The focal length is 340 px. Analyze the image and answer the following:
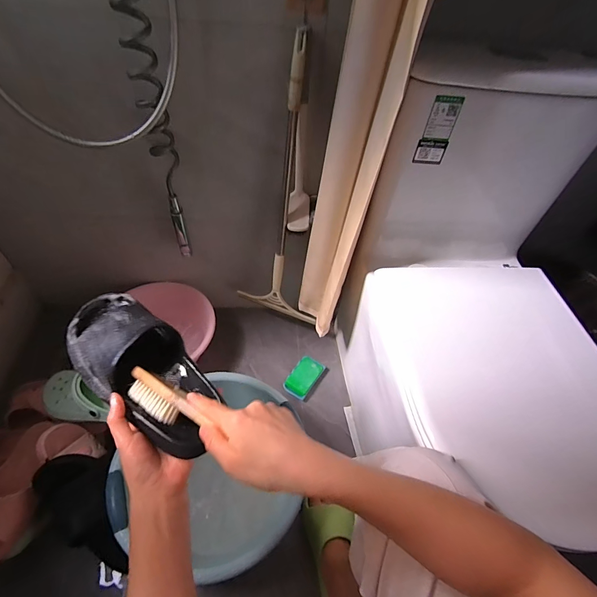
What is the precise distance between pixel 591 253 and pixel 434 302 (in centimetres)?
66.6

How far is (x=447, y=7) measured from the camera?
568 mm

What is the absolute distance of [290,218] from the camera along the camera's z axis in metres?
0.772

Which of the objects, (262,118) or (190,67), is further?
(262,118)

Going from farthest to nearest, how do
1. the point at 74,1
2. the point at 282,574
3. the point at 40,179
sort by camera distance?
the point at 40,179, the point at 282,574, the point at 74,1

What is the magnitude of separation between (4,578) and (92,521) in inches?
7.41

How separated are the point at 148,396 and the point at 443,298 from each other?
0.557m

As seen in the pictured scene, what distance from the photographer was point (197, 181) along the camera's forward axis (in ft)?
2.599

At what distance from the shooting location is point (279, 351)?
1.026 m

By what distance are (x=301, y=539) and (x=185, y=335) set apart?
23.40 inches

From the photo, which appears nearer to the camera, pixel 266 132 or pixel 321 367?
pixel 266 132

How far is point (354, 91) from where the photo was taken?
51.1 centimetres

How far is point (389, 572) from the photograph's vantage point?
38.1cm

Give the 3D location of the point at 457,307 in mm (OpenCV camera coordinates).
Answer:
(317, 19, 674)

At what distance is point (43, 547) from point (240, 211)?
0.835m

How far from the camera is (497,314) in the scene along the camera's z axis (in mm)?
669

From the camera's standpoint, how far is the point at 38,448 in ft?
2.197

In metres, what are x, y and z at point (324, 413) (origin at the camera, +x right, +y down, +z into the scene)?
(0.070, 0.314, 0.925)

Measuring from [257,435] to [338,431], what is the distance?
609 millimetres

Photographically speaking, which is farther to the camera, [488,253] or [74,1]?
[488,253]

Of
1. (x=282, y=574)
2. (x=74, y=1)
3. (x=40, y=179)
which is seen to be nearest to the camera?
(x=74, y=1)

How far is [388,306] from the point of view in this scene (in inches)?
27.16

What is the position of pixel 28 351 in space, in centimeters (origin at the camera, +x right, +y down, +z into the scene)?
(-79.5, 15.5, 99.7)
